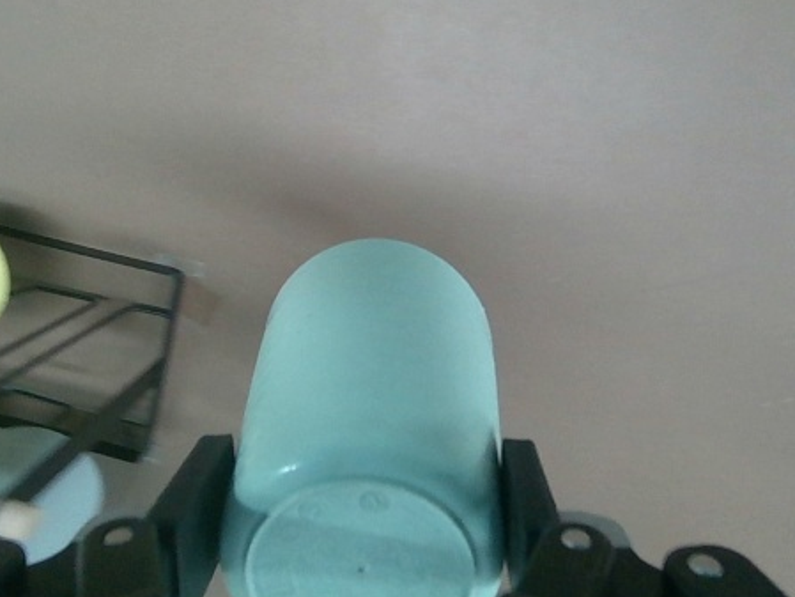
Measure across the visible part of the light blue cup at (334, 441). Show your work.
Physical span ≈ 5.6 cm
Opposite edges: (241, 441), (498, 441)
Apparent span = 498 - 241 = 257 px
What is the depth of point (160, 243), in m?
0.430
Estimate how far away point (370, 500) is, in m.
0.126
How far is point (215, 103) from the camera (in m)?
0.415
